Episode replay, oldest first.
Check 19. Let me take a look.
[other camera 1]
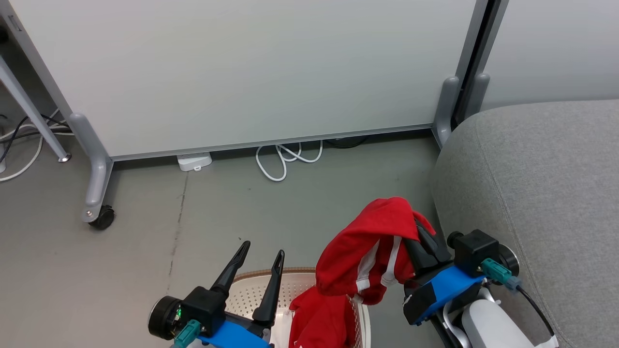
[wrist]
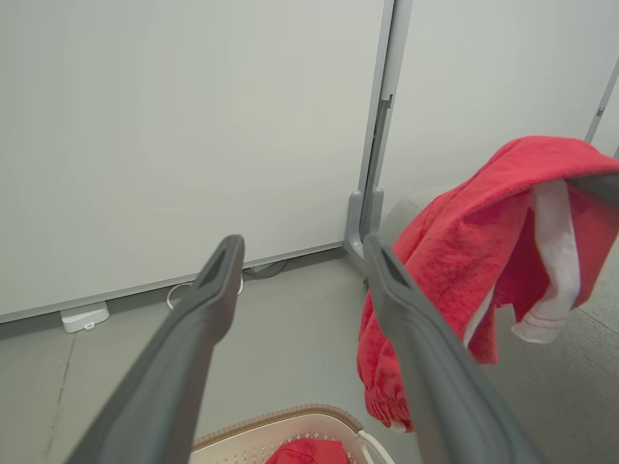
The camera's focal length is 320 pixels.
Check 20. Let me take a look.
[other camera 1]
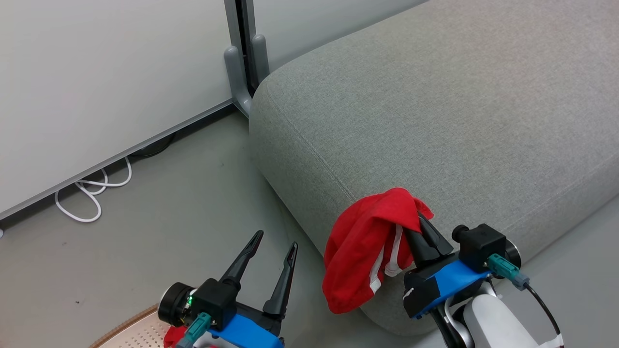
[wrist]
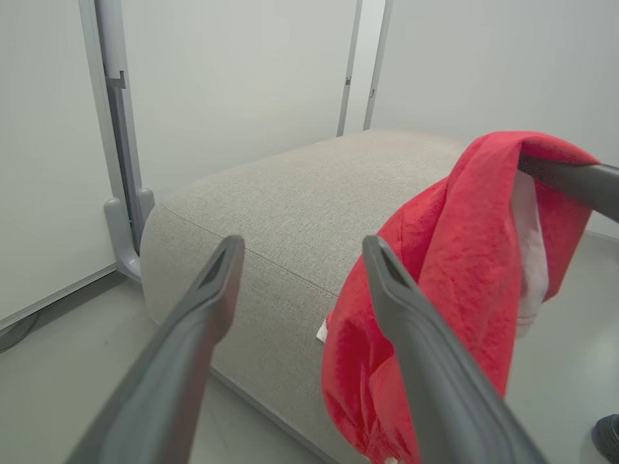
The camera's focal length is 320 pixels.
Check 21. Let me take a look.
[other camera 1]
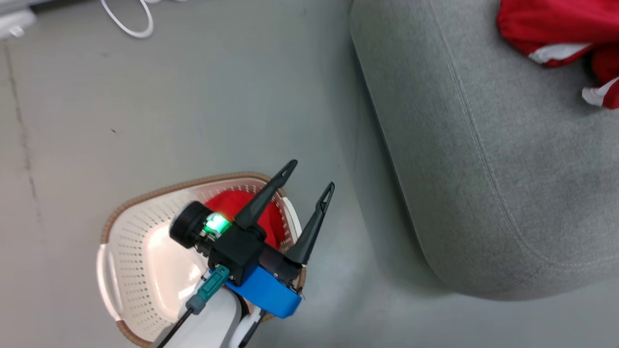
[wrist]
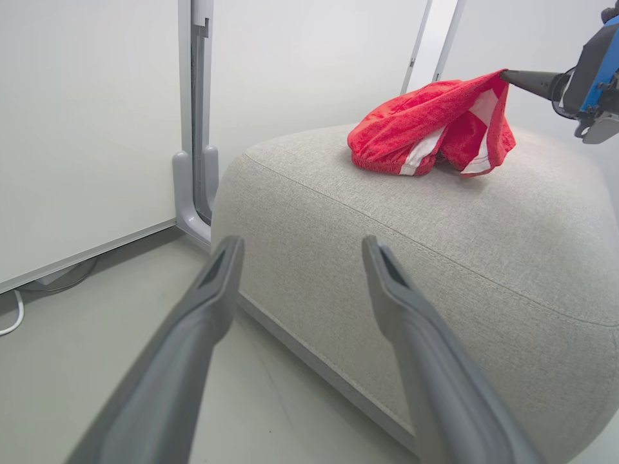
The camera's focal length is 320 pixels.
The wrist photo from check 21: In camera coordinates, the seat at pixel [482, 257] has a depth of 31.0 centimeters.
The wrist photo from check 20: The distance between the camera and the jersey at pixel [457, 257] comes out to 13.2 centimeters.
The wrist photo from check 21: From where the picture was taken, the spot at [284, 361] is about 57.3 centimeters away.
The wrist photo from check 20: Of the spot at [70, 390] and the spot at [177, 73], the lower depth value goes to the spot at [70, 390].
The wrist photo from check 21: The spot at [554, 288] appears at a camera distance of 28.4 centimeters.
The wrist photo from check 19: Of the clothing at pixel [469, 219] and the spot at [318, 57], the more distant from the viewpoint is the spot at [318, 57].
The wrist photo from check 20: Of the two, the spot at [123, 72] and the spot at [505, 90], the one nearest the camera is the spot at [123, 72].
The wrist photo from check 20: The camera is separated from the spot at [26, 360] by 60.7 centimeters.
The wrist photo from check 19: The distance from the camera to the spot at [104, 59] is 52.4 centimeters.
